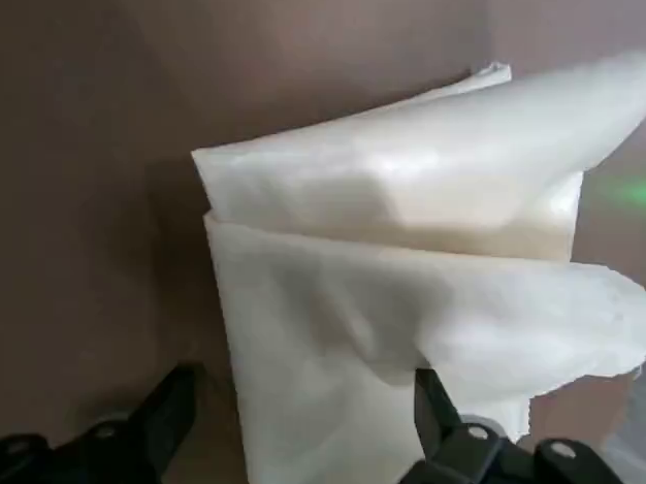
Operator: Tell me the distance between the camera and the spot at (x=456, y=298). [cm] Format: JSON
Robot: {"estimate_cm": 14}
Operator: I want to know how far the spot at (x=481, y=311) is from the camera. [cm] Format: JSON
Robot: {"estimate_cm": 14}
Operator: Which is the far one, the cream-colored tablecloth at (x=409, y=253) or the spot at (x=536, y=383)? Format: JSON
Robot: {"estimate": "spot at (x=536, y=383)"}
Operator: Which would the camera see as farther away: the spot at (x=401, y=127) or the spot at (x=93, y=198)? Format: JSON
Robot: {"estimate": "spot at (x=401, y=127)"}
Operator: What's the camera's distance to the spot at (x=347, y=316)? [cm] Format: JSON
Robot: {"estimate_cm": 14}
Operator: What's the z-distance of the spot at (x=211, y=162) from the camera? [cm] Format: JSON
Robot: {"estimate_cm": 12}
